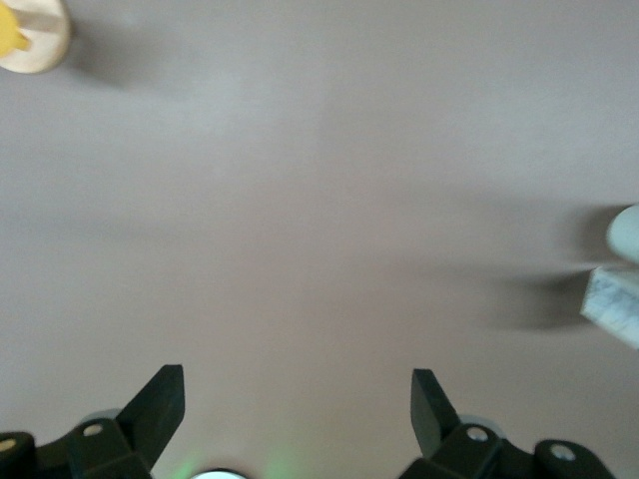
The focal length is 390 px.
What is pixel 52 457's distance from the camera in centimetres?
10.1

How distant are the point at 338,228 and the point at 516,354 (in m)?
0.341

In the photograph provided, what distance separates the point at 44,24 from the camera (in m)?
0.501

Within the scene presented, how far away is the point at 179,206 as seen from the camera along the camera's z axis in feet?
1.861

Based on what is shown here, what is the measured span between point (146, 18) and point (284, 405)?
60.8 centimetres

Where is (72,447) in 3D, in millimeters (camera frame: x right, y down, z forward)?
(-64, 52, 98)

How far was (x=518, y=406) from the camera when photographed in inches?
24.36

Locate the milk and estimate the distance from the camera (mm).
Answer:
(611, 305), 518 mm

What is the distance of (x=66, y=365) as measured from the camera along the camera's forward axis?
0.650 m

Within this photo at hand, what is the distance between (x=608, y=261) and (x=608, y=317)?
0.084m

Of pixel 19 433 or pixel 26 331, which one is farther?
pixel 26 331

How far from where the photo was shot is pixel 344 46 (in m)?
0.499

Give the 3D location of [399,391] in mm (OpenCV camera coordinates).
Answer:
(125, 240, 625)

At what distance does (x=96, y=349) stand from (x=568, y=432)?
78.9 centimetres

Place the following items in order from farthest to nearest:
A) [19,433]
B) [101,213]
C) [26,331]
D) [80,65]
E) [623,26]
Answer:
[26,331] > [101,213] > [80,65] > [623,26] > [19,433]

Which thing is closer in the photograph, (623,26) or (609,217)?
(623,26)

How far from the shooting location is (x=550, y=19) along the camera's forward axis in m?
0.478

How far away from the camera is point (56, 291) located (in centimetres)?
61.5
